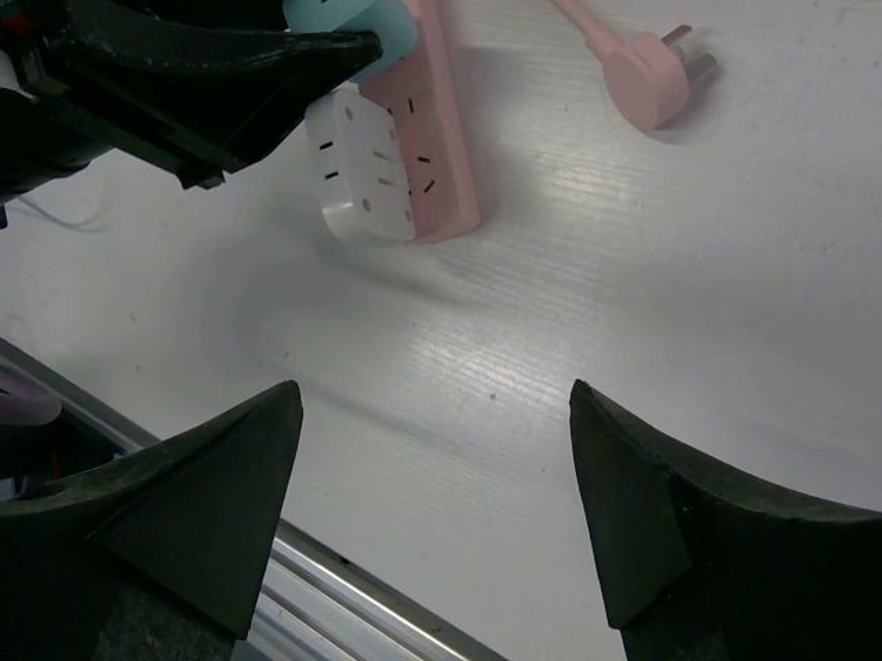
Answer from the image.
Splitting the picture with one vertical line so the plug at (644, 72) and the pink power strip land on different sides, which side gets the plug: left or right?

right

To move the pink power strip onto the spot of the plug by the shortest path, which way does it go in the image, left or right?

right

